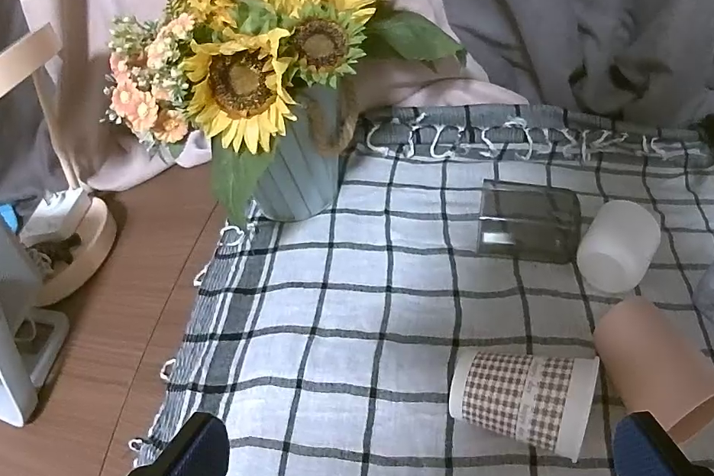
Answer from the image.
Q: Right or left: which direction should I push the white cup at (618, 244) to widen its gap from the photo's centre line?
A: right
Q: Rotate this image 180 degrees: would the white cup at (618, 244) then appear lower than the checked paper cup at (530, 399)?
A: yes
